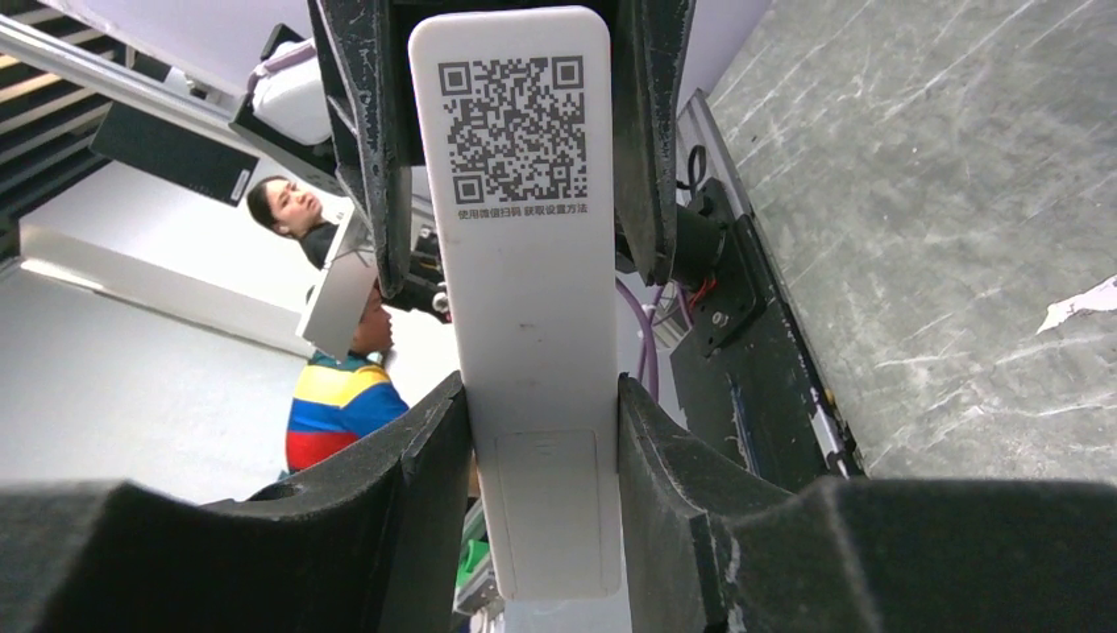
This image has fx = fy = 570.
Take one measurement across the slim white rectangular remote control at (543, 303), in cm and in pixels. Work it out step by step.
Physical size ≈ 3.4 cm
Edge pixels: (451, 306), (614, 301)
Size in the image = √((614 - 451)² + (306 - 301)²) = 163 px
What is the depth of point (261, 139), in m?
0.455
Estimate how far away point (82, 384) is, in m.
2.788
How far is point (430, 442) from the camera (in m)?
0.096
